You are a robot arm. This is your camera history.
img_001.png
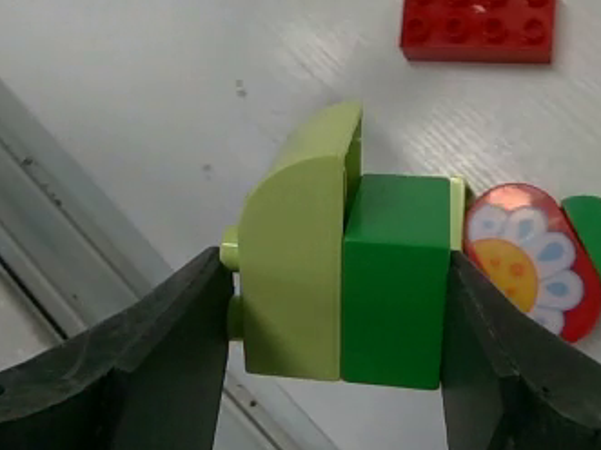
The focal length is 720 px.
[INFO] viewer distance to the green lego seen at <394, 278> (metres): 0.130
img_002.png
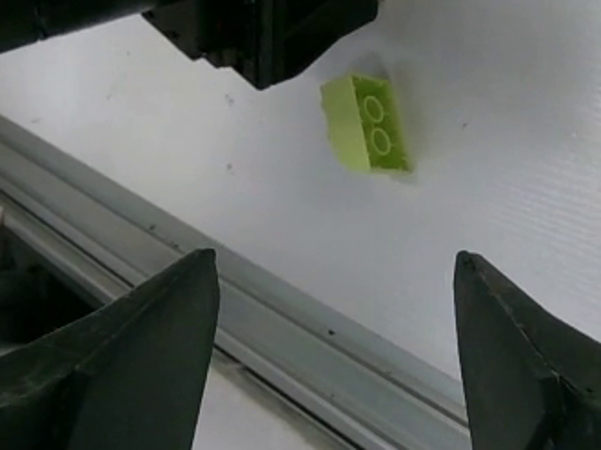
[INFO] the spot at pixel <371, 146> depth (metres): 0.316
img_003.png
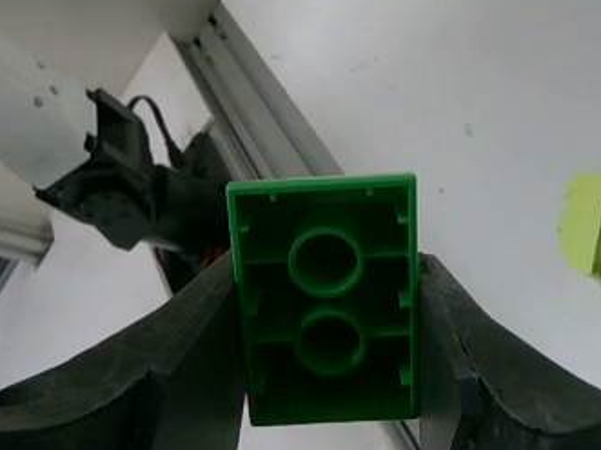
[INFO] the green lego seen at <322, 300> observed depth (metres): 0.126
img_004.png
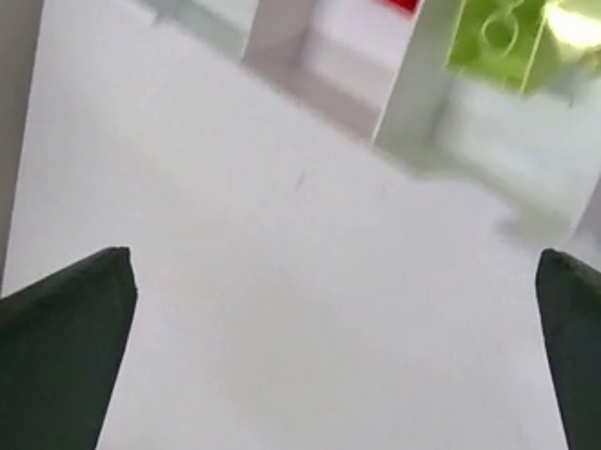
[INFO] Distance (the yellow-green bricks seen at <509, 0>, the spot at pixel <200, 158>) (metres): 0.209
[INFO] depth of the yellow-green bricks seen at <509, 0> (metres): 0.213
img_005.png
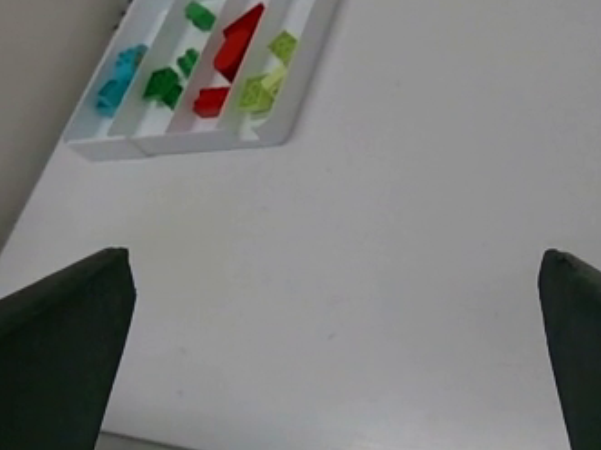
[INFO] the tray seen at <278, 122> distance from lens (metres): 0.755
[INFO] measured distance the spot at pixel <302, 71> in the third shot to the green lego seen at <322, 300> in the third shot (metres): 0.474
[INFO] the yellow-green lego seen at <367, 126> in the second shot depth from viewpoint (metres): 0.323
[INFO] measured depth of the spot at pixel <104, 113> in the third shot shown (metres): 0.504
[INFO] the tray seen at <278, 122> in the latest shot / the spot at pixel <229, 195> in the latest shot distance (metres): 0.095
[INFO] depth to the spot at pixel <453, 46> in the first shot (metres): 0.287
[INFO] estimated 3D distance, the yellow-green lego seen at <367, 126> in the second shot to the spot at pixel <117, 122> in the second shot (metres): 0.250
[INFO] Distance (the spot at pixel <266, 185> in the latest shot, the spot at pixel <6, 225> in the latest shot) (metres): 0.478
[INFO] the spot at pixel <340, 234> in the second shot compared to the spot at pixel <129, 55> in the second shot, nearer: spot at pixel <340, 234> in the second shot
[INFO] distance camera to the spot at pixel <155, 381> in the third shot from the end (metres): 0.084
